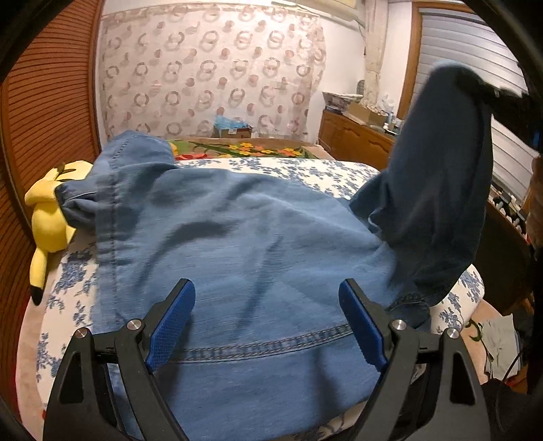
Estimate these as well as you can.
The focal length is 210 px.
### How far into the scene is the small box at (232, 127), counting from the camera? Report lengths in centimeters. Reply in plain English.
From the lens, the small box at (232, 127) is about 172.7 cm away.

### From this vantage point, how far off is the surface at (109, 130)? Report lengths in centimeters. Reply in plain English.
The estimated depth of the surface at (109, 130) from the camera is 146.9 cm.

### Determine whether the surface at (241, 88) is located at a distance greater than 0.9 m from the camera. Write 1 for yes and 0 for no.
1

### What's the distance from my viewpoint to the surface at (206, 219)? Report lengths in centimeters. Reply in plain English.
In camera coordinates, the surface at (206, 219) has a depth of 17.2 cm.

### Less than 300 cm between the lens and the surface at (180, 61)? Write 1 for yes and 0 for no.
1

